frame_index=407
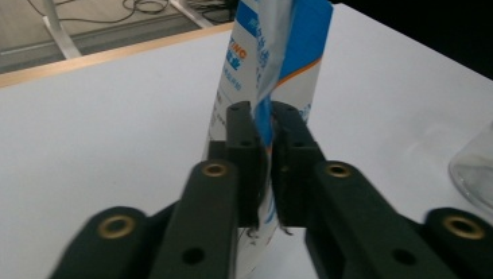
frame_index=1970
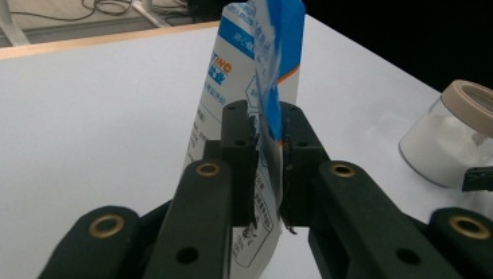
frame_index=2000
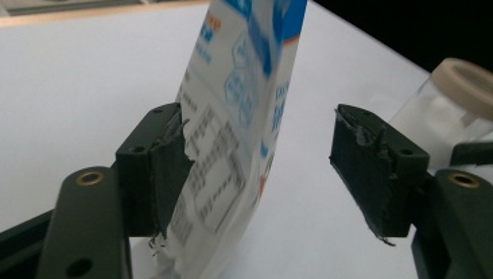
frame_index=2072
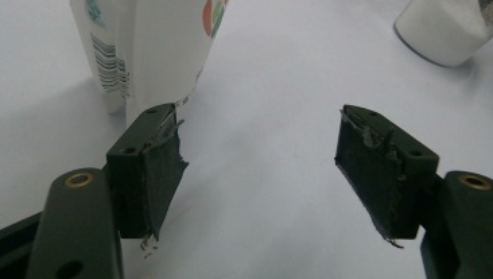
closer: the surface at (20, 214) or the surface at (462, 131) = surface at (20, 214)
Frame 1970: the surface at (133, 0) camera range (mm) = 1899
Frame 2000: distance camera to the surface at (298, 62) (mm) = 403
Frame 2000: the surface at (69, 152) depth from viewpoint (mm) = 203
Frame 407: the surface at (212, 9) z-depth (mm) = 1927
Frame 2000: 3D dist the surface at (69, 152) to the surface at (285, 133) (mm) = 187
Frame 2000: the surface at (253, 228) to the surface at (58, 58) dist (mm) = 234
